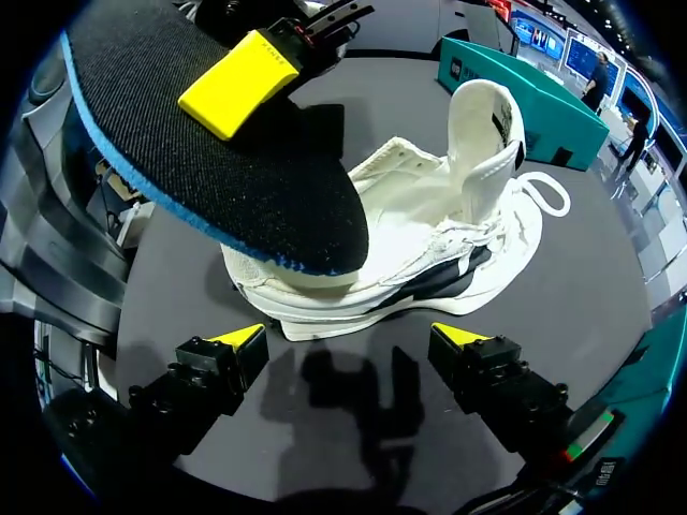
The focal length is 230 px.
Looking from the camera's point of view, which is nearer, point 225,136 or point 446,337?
point 225,136

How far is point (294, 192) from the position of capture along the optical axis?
0.251 feet

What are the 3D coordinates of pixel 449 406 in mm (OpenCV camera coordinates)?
(88, 135, 145)

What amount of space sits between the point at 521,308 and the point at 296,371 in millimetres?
228

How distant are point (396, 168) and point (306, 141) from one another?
0.212 feet

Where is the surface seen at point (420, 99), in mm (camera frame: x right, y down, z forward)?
(161, -321, 396)

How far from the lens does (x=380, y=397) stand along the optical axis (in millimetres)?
157

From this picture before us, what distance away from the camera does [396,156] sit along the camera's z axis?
128 millimetres

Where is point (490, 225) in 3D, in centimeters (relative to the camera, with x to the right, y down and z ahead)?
(8.4, -1.3, 11.3)

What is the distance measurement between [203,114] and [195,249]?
9.95 inches

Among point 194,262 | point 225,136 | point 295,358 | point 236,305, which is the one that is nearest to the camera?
point 225,136

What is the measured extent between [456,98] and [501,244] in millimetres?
110

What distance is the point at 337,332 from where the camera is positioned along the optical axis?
18.0 cm

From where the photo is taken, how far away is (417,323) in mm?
186

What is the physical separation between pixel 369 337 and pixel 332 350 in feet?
0.11

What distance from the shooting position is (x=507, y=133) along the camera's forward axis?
0.241 ft

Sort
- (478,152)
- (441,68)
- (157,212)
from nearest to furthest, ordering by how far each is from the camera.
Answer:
1. (478,152)
2. (157,212)
3. (441,68)

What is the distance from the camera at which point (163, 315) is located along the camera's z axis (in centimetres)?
20.0

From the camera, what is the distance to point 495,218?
113 millimetres

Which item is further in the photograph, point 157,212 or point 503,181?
point 157,212

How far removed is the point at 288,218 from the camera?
0.07 m

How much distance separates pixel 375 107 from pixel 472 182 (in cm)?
38.2

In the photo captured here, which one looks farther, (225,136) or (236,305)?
(236,305)
